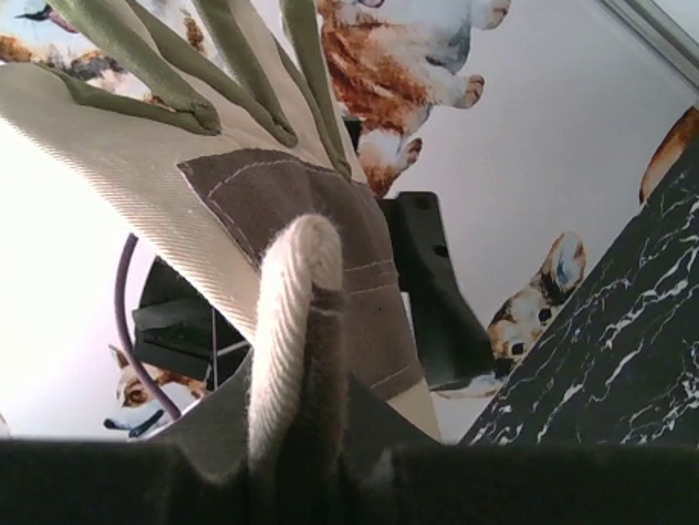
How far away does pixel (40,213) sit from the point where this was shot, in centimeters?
That's 70.3 centimeters.
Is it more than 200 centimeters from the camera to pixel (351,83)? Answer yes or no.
no
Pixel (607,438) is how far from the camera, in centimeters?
The depth is 62.8 centimeters.
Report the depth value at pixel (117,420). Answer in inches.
31.1 inches or so.
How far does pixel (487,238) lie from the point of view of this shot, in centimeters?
Roughly 83.2 centimeters.
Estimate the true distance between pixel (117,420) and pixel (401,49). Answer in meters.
Around 0.609 meters, point to point.
